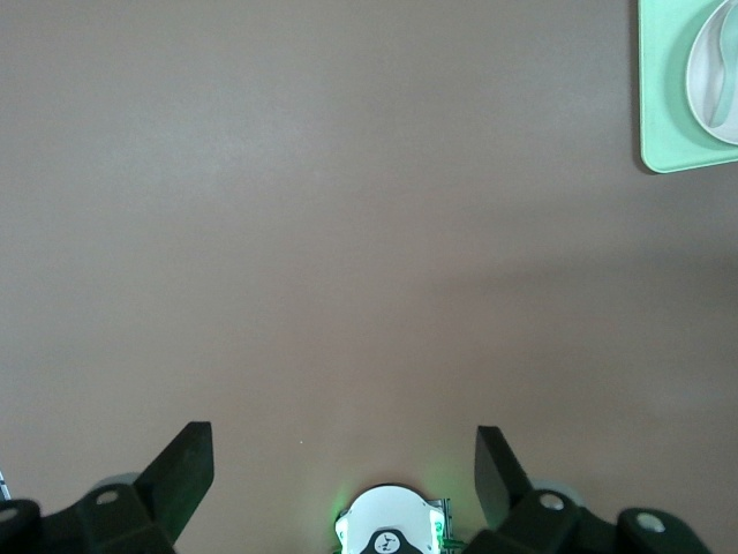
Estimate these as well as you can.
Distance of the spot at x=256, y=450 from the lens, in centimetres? 74.4 centimetres
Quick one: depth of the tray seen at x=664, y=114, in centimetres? 60.7 centimetres
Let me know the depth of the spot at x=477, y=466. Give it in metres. 0.150 metres
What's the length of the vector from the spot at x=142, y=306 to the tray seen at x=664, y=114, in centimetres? 80.4 centimetres
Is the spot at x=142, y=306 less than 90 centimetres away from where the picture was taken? yes
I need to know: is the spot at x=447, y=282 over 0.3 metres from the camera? yes
